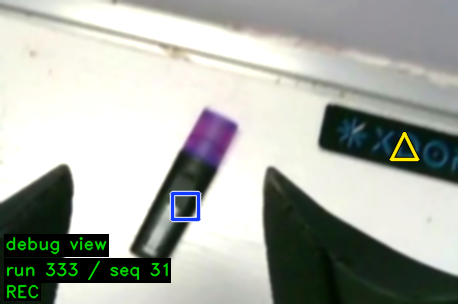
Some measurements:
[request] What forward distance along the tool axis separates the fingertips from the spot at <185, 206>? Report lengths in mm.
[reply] 86 millimetres along the approach axis.
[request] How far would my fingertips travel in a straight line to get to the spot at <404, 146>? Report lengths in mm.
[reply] roughly 251 millimetres
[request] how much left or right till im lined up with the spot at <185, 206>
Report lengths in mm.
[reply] Best guess: 4 millimetres right.
